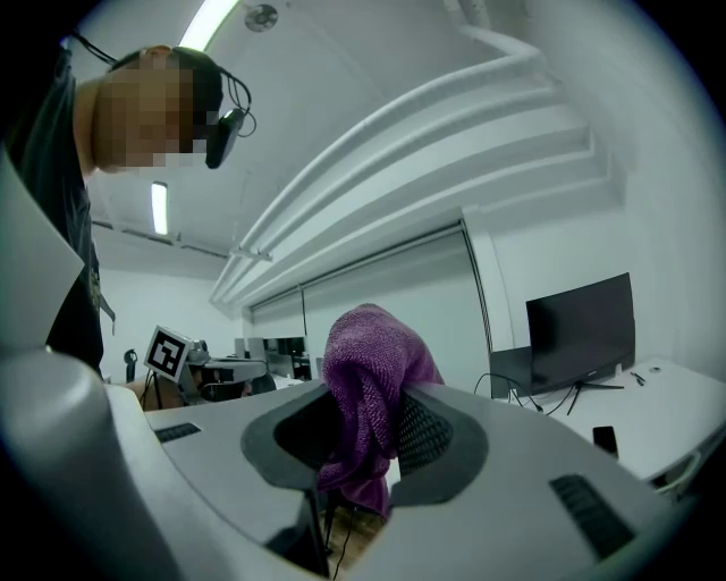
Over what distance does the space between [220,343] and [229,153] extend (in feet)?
10.29

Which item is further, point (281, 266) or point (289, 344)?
point (289, 344)

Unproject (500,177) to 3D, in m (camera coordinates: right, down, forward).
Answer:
(0.761, -0.642, 0.728)

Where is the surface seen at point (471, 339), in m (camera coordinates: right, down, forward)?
(0.648, 0.314, 0.956)

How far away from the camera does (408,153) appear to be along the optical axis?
28.05 inches

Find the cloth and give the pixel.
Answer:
[369, 363]

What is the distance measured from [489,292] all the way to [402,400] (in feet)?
2.93

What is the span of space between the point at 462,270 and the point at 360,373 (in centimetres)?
113.7

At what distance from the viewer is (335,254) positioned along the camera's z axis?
1.39 meters

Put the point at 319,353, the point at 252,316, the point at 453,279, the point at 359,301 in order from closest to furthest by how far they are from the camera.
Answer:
1. the point at 453,279
2. the point at 359,301
3. the point at 319,353
4. the point at 252,316

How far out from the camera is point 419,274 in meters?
1.19

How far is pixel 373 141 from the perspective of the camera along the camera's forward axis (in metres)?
1.21

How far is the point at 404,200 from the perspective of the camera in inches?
42.16

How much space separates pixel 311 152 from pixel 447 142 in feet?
5.20

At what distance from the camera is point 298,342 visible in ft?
6.41

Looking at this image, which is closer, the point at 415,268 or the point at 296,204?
the point at 415,268

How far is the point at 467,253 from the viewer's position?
100.7cm

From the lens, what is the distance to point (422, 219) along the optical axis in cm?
98.6
